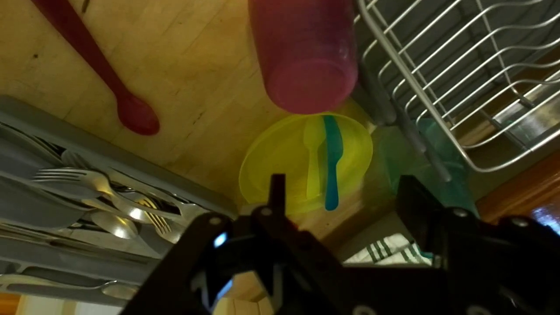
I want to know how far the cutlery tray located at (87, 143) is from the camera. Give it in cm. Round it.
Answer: 30 centimetres
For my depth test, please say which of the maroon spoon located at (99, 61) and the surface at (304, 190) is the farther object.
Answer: The surface at (304, 190)
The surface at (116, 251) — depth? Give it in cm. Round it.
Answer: 45 centimetres
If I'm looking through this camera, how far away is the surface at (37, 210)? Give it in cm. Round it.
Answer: 34 centimetres
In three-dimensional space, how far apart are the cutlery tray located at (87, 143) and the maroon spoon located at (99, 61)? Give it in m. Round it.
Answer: 0.08 metres
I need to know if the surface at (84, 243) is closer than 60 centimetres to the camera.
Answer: Yes
